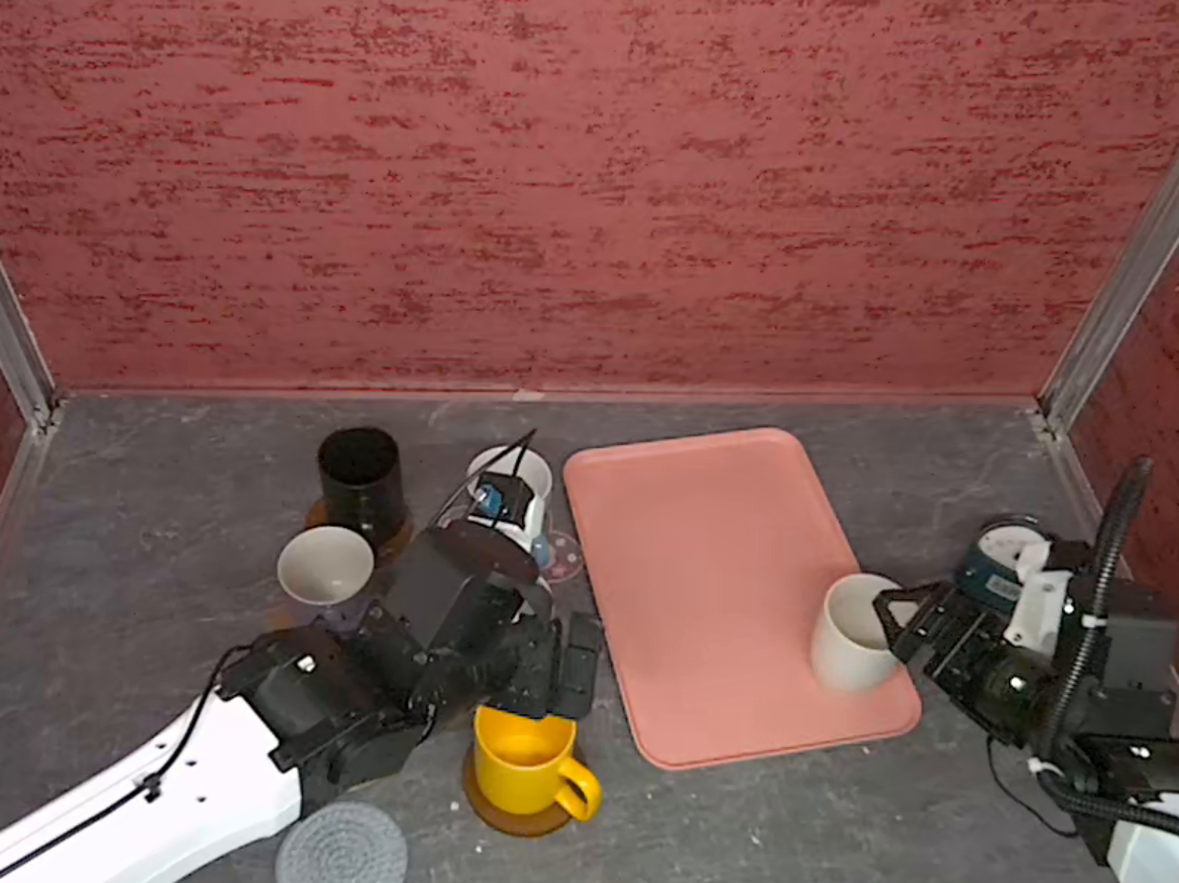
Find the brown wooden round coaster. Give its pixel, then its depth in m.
(521, 824), 0.911 m
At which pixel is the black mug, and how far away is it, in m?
(360, 468), 1.040 m
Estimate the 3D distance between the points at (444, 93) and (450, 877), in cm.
68.9
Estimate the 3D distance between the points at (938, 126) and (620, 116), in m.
0.295
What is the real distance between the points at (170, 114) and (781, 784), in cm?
82.5
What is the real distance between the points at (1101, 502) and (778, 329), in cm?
41.9
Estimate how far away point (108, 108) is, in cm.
99.1
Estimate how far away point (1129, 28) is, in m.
0.925
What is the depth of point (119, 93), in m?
0.981
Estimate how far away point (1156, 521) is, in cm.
110.7
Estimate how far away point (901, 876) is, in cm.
89.9
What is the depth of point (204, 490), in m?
1.142
